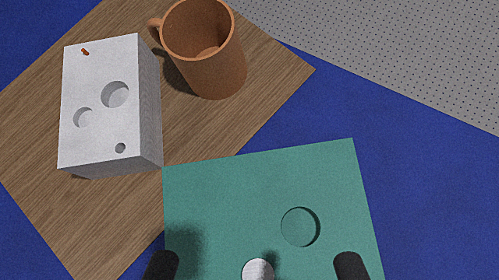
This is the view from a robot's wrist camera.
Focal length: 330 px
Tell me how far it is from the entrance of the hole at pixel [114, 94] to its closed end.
1.7 centimetres.

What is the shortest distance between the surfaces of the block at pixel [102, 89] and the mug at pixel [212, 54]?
1.1 centimetres.

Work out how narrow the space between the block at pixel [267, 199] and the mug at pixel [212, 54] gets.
8.5 centimetres.

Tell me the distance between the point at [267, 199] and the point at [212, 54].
15.1 centimetres.

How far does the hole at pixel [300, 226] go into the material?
1.5 centimetres.

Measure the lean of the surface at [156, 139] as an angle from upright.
0 deg.

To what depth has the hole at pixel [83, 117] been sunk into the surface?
0.9 centimetres.

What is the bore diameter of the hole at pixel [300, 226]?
3.7 centimetres.

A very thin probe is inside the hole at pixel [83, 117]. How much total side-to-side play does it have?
2.4 centimetres.

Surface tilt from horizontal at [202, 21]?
90 deg.

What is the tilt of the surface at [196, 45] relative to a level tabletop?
90 deg.

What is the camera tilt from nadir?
19 deg.

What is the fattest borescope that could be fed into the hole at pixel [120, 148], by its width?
1.2 centimetres.

